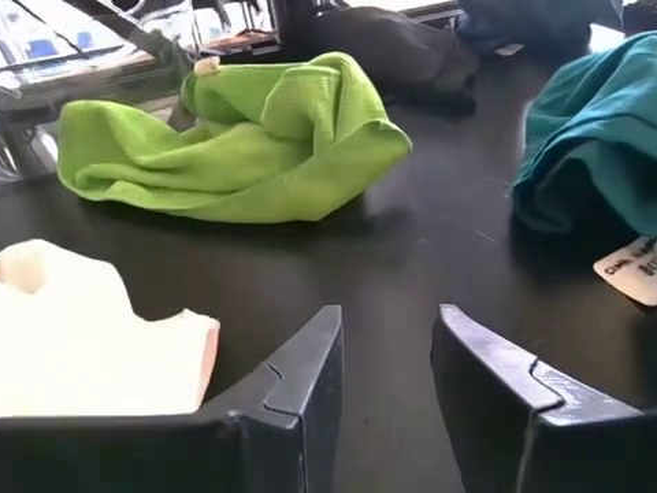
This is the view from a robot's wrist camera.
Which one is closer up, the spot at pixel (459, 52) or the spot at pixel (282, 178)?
The spot at pixel (282, 178)
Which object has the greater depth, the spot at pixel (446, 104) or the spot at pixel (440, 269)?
The spot at pixel (446, 104)
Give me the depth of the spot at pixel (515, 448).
6.2 centimeters
